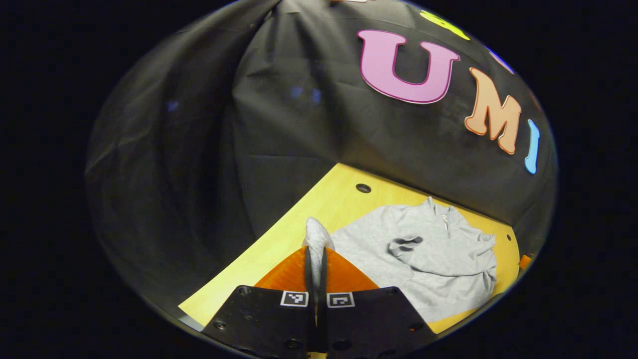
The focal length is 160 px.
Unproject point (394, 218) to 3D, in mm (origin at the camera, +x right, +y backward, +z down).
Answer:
(203, -385, 110)

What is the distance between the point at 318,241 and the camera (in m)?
0.139

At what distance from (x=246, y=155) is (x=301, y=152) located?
23.2cm

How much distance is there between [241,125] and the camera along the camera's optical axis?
1.724 ft

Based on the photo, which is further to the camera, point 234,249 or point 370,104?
point 234,249

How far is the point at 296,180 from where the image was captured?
2.237 feet

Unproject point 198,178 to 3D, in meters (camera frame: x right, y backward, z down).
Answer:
(-0.393, -0.413, -0.012)

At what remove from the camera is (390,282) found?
0.709ft

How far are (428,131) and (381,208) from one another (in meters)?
0.335

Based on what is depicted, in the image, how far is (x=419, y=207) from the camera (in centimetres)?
42.9

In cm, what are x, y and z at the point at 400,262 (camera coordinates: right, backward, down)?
(16.6, -25.5, 18.6)

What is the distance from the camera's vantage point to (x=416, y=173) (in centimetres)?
52.4

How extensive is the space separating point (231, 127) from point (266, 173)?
10.44 inches

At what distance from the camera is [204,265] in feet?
1.491

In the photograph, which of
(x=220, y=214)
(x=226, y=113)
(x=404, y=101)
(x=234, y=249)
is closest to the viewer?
(x=404, y=101)

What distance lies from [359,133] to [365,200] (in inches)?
10.28

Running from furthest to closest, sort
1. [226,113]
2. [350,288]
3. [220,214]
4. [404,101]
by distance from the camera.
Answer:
[220,214] > [226,113] > [404,101] > [350,288]

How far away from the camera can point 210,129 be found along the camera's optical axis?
0.408 m

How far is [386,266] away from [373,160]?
0.432m

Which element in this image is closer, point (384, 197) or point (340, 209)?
point (340, 209)

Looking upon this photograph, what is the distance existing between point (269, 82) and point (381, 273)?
0.696 metres

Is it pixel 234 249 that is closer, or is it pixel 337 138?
pixel 337 138

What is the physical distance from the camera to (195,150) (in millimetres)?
369
